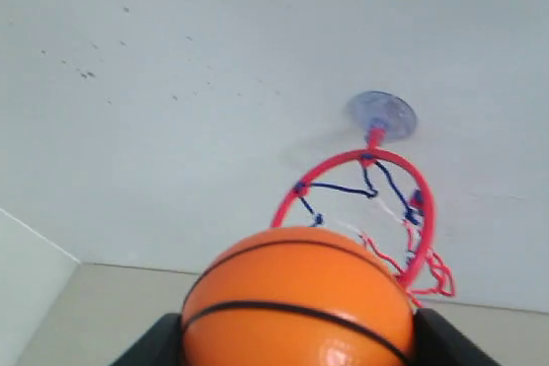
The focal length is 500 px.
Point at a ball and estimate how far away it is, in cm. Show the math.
Position in the image: (297, 320)
Opposite edges: (183, 352), (412, 352)
Apparent size = 412 − 183 = 229 px
Actual size ≈ 4.8 cm
Depth = focal length × actual size / apparent size = 500 × 4.8 / 229 = 10.5 cm
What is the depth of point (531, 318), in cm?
41.7
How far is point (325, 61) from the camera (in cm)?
27.6
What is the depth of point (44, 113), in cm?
46.4
